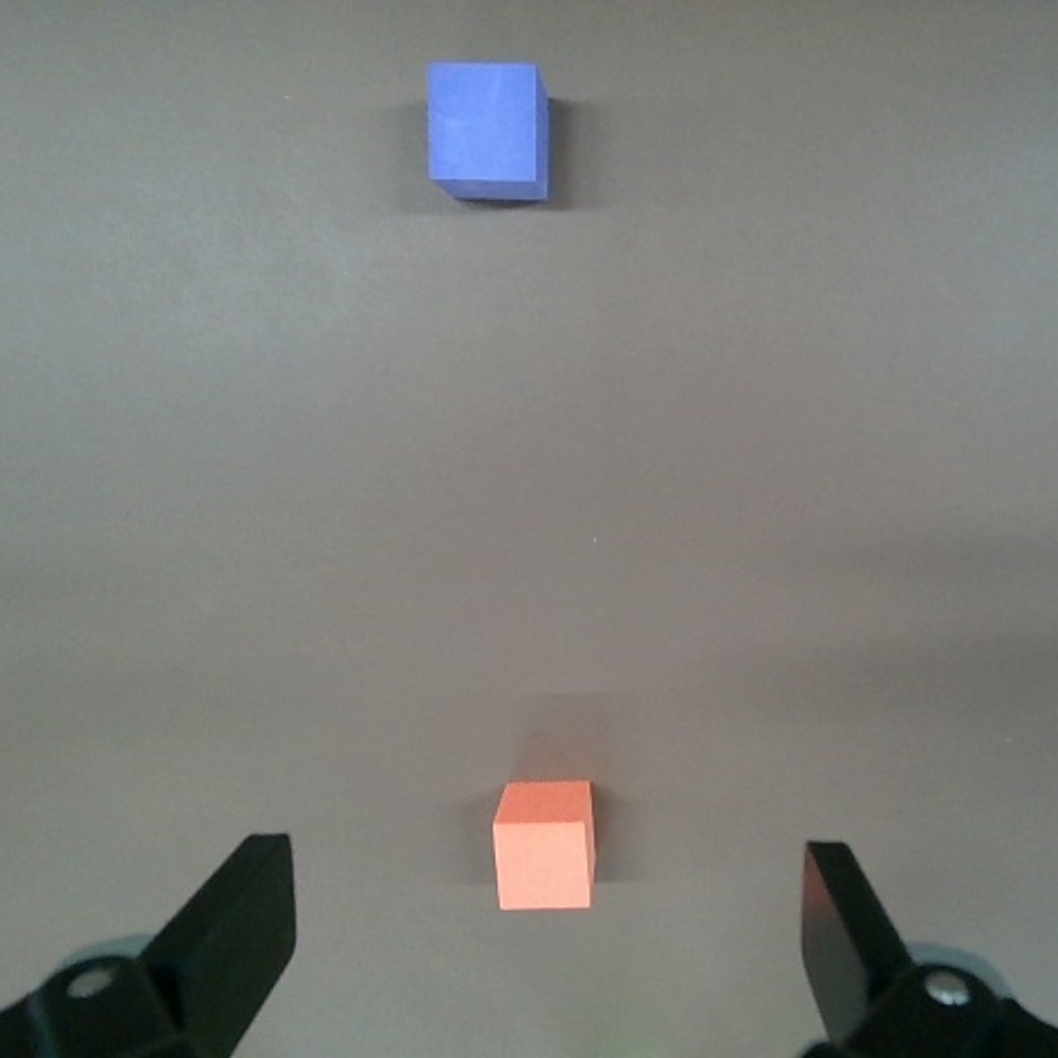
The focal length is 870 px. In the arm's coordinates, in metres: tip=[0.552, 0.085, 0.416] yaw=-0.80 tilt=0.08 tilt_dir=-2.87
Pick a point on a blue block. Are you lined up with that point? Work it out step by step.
Blue block: pixel (485, 106)
Spot straight below the gripper: (614, 515)
Offset right in the image ≈ -0.065 m
Offset up in the image ≈ 0.233 m
Image right, in the arm's axes = (cos(yaw), sin(yaw)) = (cos(-0.80), sin(-0.80)) = (0.697, -0.717)
Image up, in the arm's axes = (-sin(yaw), cos(yaw)) = (0.717, 0.697)
Move = offset right · image right + offset up · image up = -0.065 · (0.697, -0.717) + 0.233 · (0.717, 0.697) = (0.122, 0.209) m
New position = tip + move = (0.552, 0.085) + (0.122, 0.209) = (0.674, 0.294) m
Length of the move = √(0.122² + 0.209²) = 0.242 m
Lined up (within 0.02 m)? 0.242 ≥ 0.02, so no
